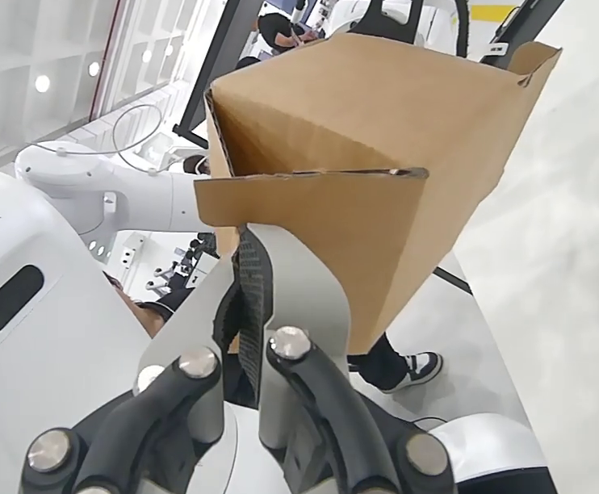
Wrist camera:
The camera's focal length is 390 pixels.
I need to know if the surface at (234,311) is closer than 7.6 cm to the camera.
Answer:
Nope.
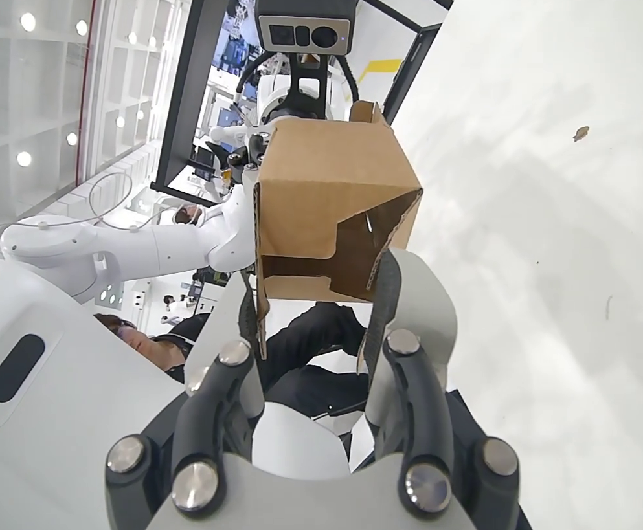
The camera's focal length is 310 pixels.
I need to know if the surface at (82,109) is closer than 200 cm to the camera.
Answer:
Nope.
